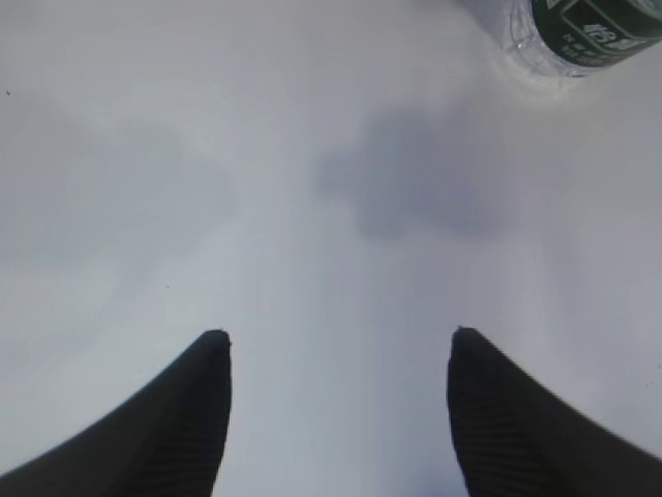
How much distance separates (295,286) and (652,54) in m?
0.221

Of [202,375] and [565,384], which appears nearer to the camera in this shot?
[202,375]

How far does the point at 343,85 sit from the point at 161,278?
13.1cm

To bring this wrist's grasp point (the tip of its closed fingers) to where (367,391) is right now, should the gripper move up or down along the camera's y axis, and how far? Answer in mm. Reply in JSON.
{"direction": "down", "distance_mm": 50}

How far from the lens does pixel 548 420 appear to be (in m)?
0.080

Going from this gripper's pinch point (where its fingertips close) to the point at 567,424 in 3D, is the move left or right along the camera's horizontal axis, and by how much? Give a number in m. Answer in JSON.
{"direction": "right", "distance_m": 0.034}

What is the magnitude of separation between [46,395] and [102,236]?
8.1 centimetres

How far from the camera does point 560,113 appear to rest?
0.264 metres

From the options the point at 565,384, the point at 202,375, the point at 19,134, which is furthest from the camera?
the point at 565,384

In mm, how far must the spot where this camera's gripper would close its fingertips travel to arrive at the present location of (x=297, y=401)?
148

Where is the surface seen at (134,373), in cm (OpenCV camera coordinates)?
(-9.6, 6.9, 25.1)

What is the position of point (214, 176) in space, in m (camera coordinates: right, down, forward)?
(-0.058, -0.027, 0.251)

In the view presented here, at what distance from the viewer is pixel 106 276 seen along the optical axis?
0.815 feet

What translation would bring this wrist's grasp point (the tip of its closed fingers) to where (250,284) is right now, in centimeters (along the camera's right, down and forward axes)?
(-4.3, -0.6, 13.3)

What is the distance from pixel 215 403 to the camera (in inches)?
4.12

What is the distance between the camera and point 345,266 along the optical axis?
25.7 centimetres

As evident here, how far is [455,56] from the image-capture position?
0.259 metres

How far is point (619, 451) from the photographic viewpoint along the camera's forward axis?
72 millimetres

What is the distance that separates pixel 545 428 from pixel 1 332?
0.833 ft

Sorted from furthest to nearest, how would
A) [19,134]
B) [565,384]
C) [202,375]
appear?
[565,384] → [19,134] → [202,375]

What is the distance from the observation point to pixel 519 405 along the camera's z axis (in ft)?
0.278

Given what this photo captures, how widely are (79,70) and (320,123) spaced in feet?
0.386

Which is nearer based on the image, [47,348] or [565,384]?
[47,348]

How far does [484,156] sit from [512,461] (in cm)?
19.9

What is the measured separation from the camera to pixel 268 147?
0.253 m

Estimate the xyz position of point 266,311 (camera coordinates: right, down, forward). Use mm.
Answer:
(-33, 40, 255)

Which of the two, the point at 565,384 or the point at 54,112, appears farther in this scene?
the point at 565,384
